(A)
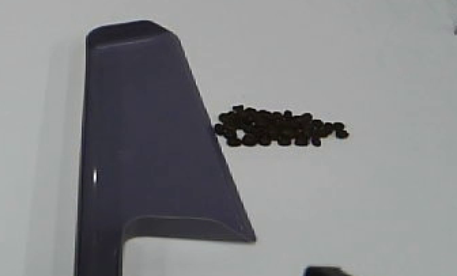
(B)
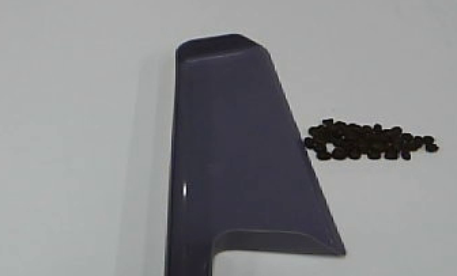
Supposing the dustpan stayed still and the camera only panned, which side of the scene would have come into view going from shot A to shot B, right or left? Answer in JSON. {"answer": "left"}
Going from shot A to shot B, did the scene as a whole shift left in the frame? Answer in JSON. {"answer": "no"}
